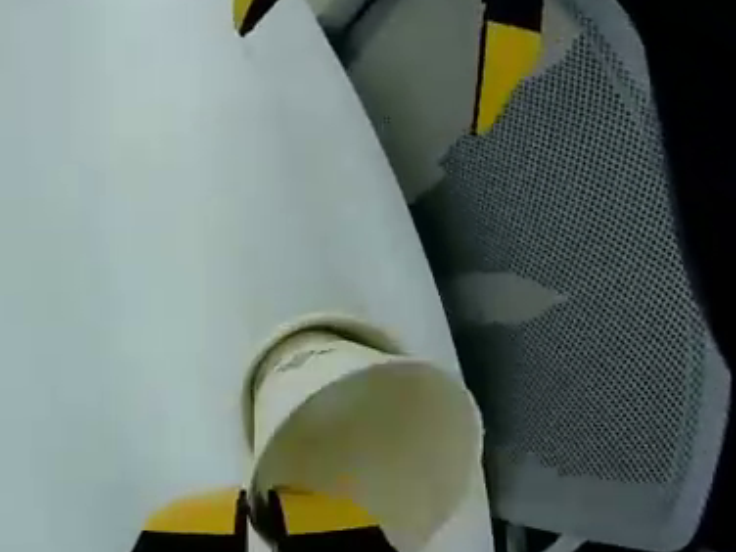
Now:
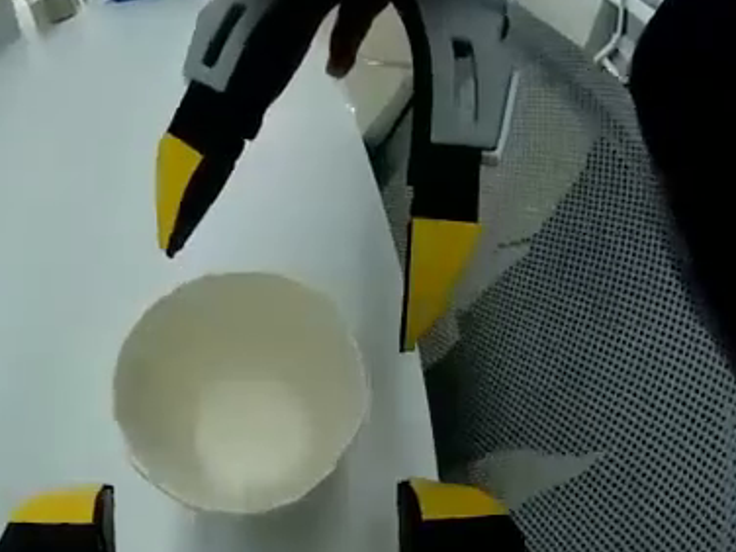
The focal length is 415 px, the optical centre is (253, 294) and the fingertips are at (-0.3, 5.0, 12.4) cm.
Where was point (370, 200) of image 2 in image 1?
[338, 76]
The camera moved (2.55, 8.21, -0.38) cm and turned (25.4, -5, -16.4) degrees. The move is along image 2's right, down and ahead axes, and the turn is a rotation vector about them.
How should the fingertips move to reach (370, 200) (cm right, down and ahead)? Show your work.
Same point in image 1: (338, 76)
Lens distortion: too large to triangulate
Estimated depth ~ 30.2 cm
Right of the camera ~ 9.0 cm
Down from the camera ~ -7.1 cm
From the fingertips = (right, down, depth) - fingertips = (9.0, -7.1, 30.2) - (-0.3, 5.0, 12.4) = (9.3, -12.1, 17.8) cm
Is that point where the fingertips would close? no
